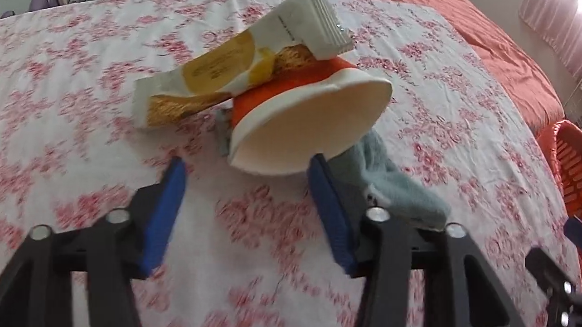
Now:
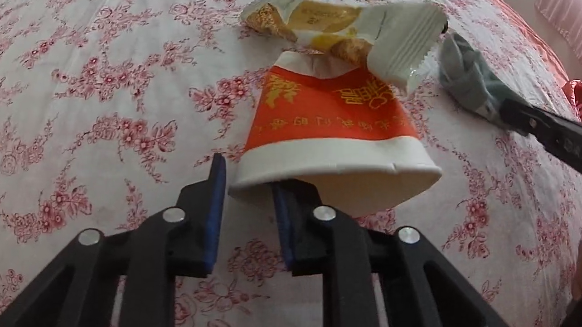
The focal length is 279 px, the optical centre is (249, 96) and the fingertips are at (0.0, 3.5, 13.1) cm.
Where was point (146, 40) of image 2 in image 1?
[34, 138]
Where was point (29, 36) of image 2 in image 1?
out of view
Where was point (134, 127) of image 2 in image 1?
[16, 234]
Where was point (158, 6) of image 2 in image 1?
[54, 93]
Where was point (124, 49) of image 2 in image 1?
[19, 146]
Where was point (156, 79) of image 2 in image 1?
[34, 187]
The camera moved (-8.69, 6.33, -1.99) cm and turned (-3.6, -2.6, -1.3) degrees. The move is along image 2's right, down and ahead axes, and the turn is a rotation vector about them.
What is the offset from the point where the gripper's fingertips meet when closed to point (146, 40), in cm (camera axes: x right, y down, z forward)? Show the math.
Same point in image 1: (34, 138)
Lens distortion: too large to triangulate
Depth by eye ≈ 20.5 cm
Right of the camera ≈ -8.0 cm
Down from the camera ≈ -4.3 cm
From the fingertips = (right, down, depth) − fingertips = (-8.0, -4.3, 20.5) − (0.0, 3.5, 13.1) = (-8.0, -7.8, 7.4) cm
Is that point where the fingertips would close? no
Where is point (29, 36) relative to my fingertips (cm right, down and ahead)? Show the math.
Same point in image 1: out of view, so can't triangulate
Depth by eye ≈ 21.7 cm
Right of the camera ≈ -22.7 cm
Down from the camera ≈ -6.2 cm
From the fingertips = (right, down, depth) − fingertips = (-22.7, -6.2, 21.7) − (0.0, 3.5, 13.1) = (-22.7, -9.7, 8.6) cm
Is that point where the fingertips would close? no
